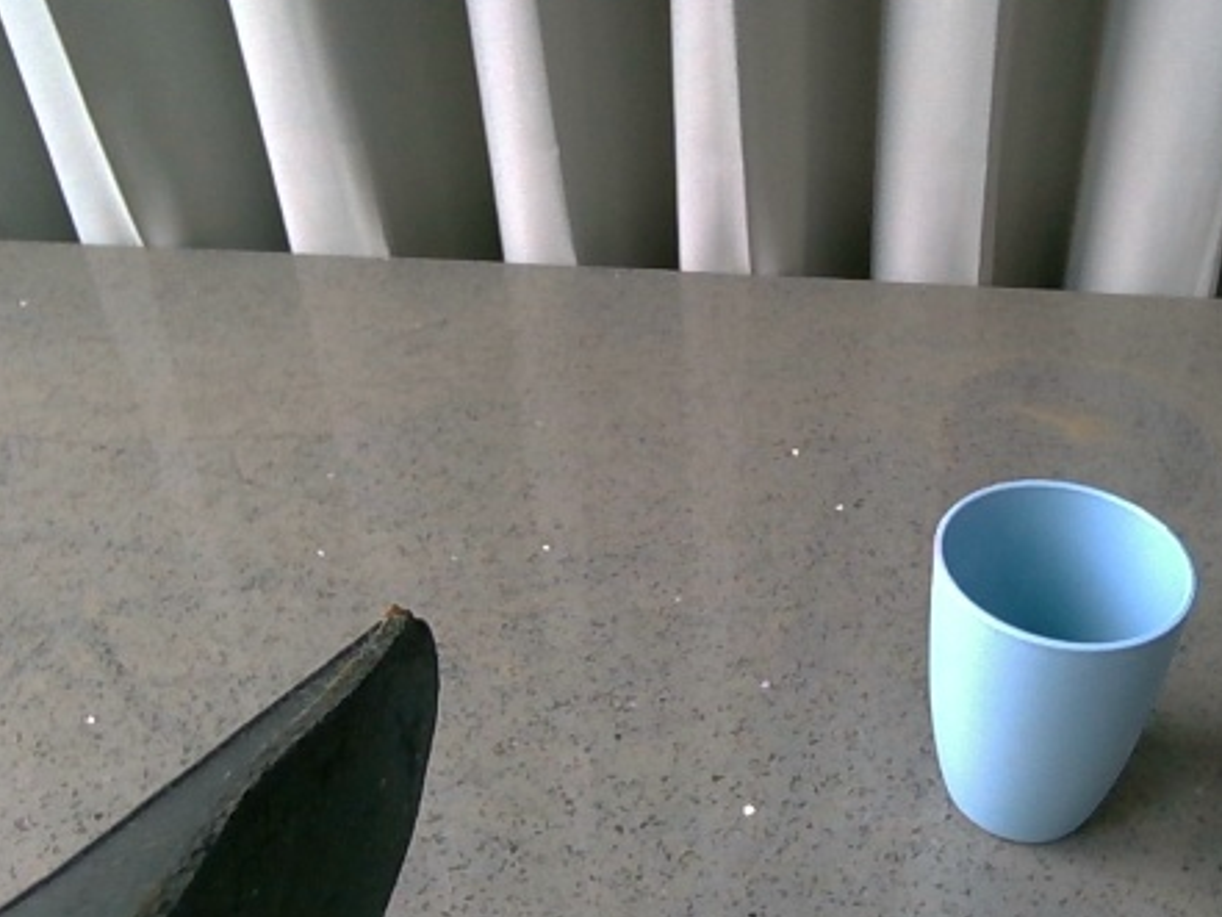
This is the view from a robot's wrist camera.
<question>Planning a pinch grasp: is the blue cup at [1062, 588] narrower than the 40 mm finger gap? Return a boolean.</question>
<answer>False</answer>
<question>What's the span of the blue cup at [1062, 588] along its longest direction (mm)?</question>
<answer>118</answer>
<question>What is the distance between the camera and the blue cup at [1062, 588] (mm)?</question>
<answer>378</answer>
